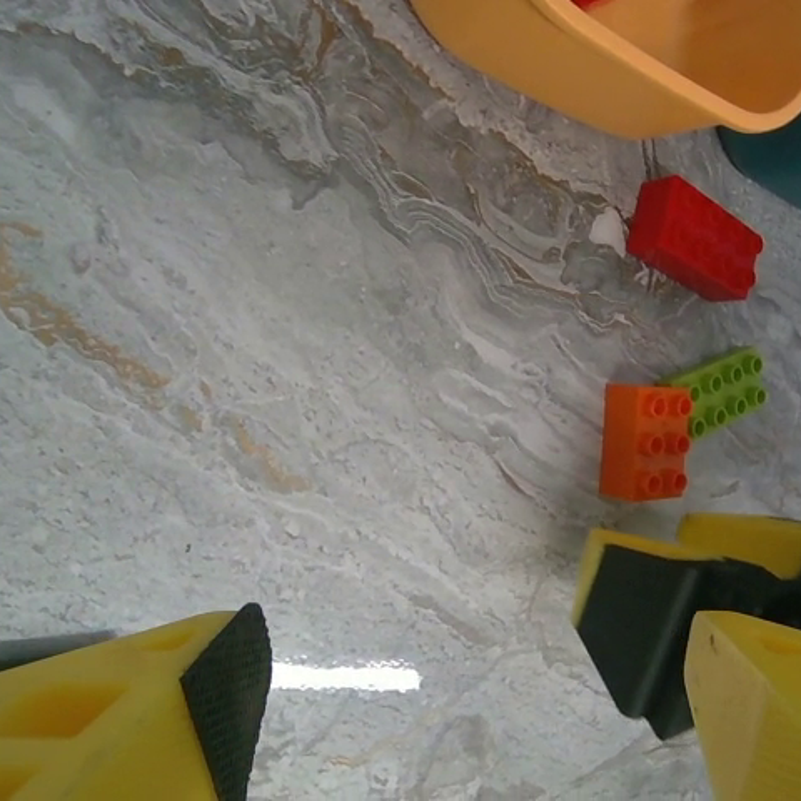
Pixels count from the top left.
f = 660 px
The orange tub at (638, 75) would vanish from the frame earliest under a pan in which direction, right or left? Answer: Left.
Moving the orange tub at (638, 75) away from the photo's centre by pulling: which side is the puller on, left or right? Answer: Right.
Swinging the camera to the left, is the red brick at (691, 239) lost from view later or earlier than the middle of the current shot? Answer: Earlier.
